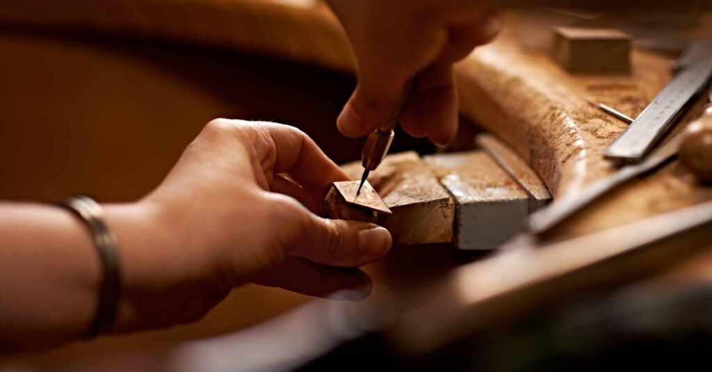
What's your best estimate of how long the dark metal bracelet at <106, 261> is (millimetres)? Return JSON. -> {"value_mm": 62}
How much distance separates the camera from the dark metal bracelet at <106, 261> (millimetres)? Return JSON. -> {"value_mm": 463}
